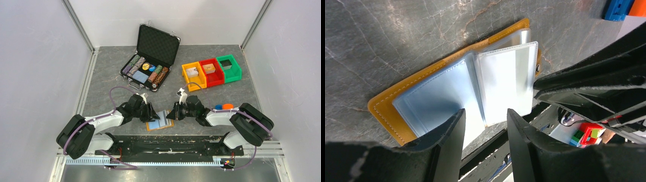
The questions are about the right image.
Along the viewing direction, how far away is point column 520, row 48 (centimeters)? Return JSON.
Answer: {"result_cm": 15}
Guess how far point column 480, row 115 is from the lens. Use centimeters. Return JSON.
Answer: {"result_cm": 18}
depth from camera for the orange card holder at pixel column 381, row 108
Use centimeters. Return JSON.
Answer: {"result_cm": 11}
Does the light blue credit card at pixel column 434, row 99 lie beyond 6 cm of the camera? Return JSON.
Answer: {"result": true}
